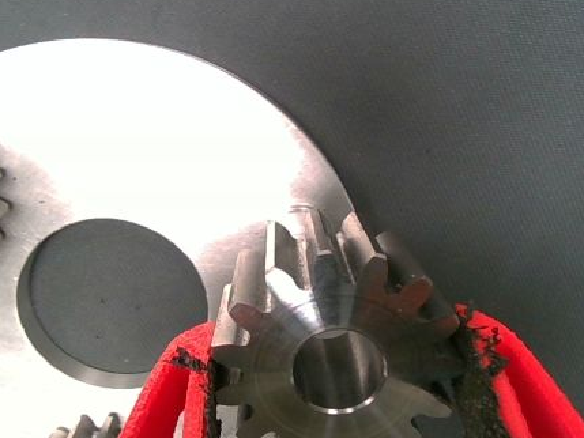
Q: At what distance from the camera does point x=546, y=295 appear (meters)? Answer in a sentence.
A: Looking through the camera, point x=546, y=295 is about 0.151 meters away.
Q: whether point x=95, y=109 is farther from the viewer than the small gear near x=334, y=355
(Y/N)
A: Y
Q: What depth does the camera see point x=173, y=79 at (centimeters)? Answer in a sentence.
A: Point x=173, y=79 is at a depth of 11.9 centimeters.
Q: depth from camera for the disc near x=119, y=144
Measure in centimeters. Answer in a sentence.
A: The disc near x=119, y=144 has a depth from the camera of 12.3 centimeters.
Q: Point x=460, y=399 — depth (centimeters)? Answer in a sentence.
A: The camera sees point x=460, y=399 at a depth of 8.8 centimeters.
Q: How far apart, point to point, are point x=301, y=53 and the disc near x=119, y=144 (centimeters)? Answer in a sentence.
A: Taking depth into account, point x=301, y=53 and the disc near x=119, y=144 are 4.9 centimeters apart.
